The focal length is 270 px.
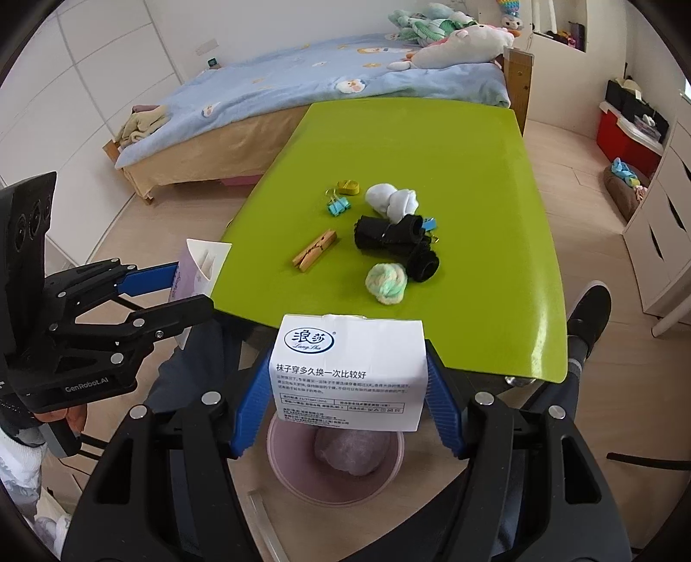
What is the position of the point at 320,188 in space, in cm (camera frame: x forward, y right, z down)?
(37.0, -3.7, -13.3)

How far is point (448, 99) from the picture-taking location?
0.48 meters

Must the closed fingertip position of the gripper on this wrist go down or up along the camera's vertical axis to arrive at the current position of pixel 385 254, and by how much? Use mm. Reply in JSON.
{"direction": "up", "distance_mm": 65}

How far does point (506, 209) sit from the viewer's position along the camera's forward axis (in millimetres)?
290

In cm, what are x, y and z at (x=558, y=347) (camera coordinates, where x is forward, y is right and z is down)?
(19.4, 21.0, 6.6)

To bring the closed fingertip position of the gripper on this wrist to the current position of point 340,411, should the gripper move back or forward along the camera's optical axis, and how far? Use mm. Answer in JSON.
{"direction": "back", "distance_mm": 24}

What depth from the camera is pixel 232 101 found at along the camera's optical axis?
68.4cm

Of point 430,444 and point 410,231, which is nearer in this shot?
point 410,231

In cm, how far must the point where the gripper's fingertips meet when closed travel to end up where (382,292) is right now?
11.3

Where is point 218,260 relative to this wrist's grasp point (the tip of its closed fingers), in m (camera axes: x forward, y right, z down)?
(0.034, -0.086, -0.050)

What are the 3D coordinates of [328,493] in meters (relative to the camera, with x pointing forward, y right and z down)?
(0.335, -0.028, 0.351)

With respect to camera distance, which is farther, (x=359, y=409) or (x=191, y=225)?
(x=191, y=225)

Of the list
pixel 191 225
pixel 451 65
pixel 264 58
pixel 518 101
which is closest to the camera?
pixel 518 101

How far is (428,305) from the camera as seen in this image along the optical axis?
0.24 meters

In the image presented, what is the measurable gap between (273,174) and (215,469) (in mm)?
449

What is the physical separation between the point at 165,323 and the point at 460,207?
1.064 ft

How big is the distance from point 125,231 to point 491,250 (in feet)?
6.34

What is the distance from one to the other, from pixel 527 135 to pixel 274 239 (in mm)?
1451

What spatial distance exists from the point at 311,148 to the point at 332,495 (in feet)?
1.99

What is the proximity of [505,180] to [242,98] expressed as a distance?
0.81 metres

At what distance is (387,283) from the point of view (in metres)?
0.23

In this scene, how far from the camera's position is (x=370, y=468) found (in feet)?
1.45

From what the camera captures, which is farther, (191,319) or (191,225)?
(191,225)

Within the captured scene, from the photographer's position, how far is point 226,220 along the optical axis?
1038 millimetres

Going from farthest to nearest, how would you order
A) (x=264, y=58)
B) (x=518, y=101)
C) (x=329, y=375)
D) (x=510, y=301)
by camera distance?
(x=264, y=58)
(x=518, y=101)
(x=510, y=301)
(x=329, y=375)

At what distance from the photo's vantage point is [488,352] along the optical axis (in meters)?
0.21

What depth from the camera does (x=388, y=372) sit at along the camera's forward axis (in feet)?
0.32
